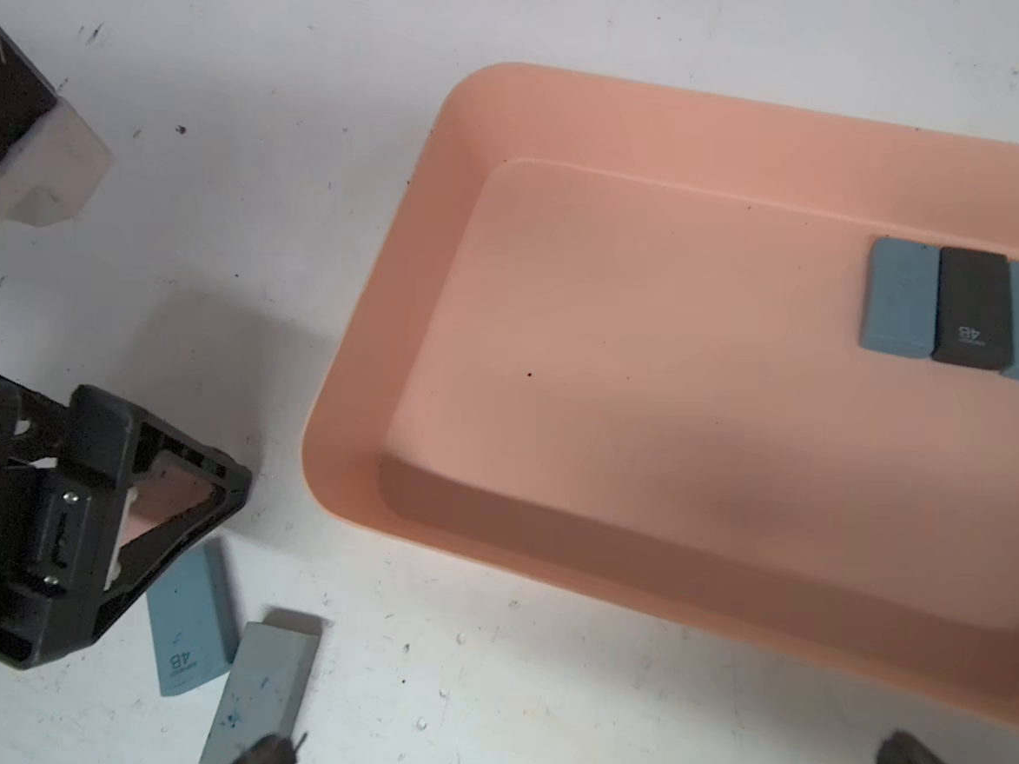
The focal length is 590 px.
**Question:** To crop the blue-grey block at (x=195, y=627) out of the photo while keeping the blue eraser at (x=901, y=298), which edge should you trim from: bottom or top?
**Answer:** Bottom

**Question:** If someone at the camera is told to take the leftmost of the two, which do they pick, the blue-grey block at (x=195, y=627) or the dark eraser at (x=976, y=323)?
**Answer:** The blue-grey block

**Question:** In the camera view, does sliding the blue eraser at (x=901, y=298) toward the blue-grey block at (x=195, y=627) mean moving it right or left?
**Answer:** Left

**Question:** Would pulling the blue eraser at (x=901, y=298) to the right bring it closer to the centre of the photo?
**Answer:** No

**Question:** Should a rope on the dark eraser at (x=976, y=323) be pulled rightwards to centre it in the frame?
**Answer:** No

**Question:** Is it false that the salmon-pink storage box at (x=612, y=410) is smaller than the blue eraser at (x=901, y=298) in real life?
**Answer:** Yes

